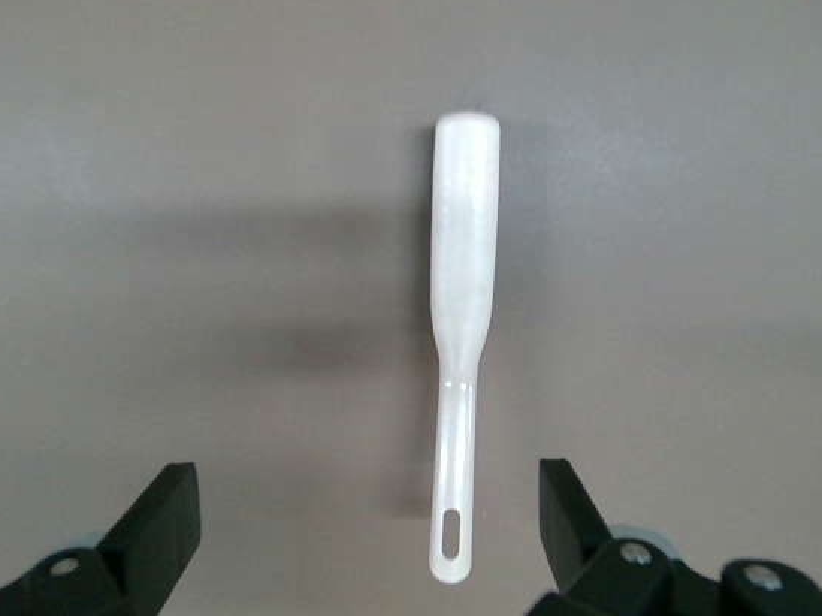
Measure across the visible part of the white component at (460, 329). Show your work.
Real size ≈ 27.2 cm
Edges: (451, 582), (468, 113)
Apparent size = sqrt((468 - 451)^2 + (582 - 113)^2) = 469 px
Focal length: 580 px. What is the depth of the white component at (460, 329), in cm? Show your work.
Depth = focal length * real size / apparent size = 580 * 27.2 / 469 = 33.6 cm
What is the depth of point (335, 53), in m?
0.388
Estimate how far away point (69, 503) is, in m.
0.441
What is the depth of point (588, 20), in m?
0.375
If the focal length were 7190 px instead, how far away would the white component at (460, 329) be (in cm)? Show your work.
Depth = focal length * real size / apparent size = 7190 * 27.2 / 469 = 417.0 cm
